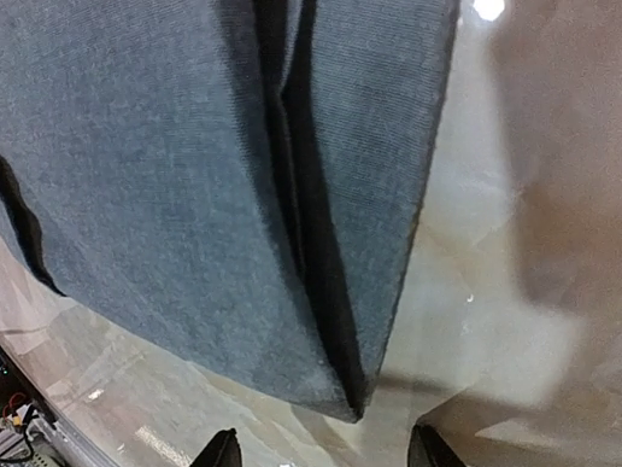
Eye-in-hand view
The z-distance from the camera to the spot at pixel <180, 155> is 7 centimeters.
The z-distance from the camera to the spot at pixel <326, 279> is 8 centimeters.
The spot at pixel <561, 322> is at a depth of 6 centimeters.
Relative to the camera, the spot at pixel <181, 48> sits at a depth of 6 centimeters.
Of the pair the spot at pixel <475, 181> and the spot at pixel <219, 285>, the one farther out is the spot at pixel <219, 285>.
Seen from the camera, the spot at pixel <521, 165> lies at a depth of 6 centimeters.
